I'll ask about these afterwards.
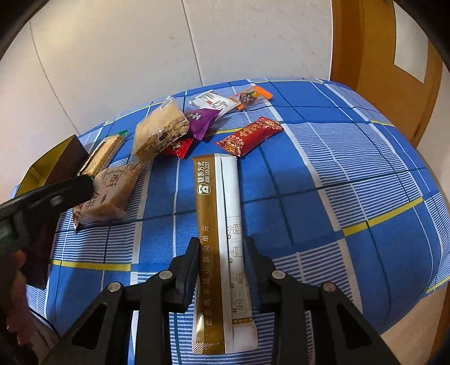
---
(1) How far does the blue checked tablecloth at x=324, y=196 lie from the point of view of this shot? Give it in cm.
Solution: 13.6 centimetres
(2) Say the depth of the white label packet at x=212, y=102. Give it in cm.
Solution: 24.0 centimetres
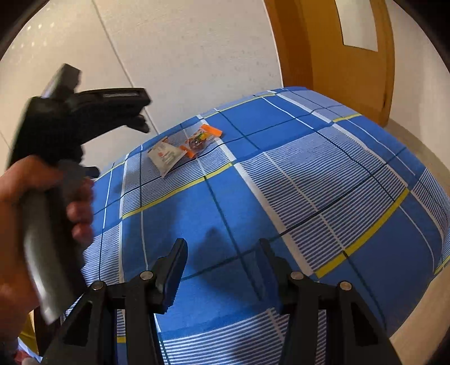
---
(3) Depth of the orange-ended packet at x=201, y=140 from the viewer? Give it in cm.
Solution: 23.9 centimetres
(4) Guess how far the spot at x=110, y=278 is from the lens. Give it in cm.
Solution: 15.4 centimetres
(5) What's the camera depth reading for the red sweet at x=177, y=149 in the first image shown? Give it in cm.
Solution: 18.5 centimetres
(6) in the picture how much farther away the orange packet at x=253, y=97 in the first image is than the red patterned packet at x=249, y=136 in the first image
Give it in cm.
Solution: 4.7 centimetres
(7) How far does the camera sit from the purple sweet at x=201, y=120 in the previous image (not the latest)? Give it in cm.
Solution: 18.8 centimetres
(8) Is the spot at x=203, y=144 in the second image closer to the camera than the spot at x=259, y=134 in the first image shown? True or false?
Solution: False
